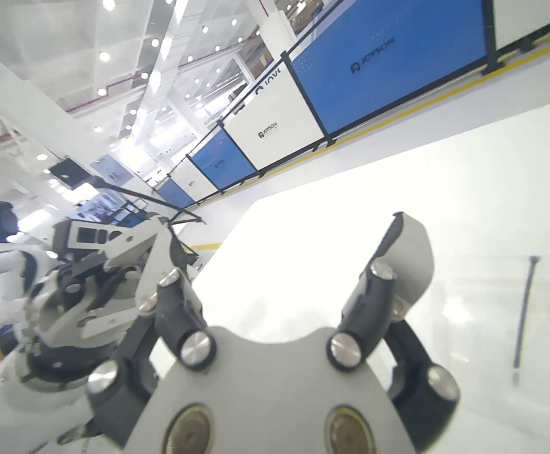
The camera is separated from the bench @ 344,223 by 0.38 m.
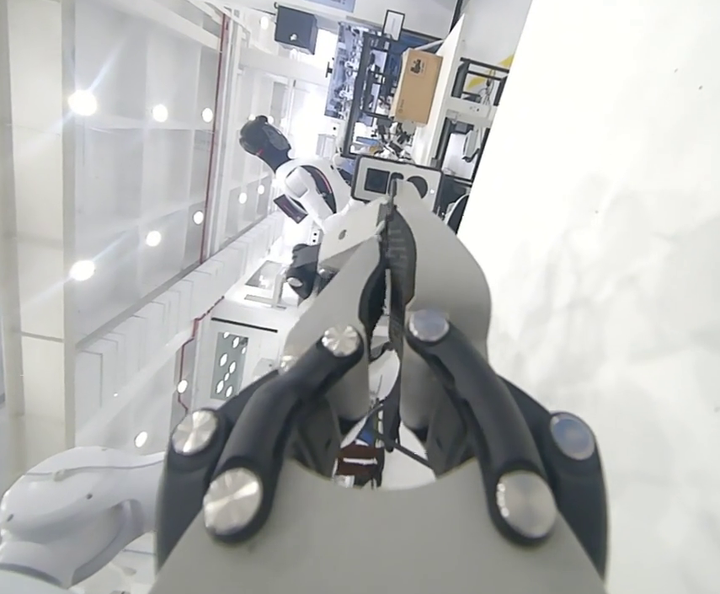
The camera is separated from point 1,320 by 3.36 m.
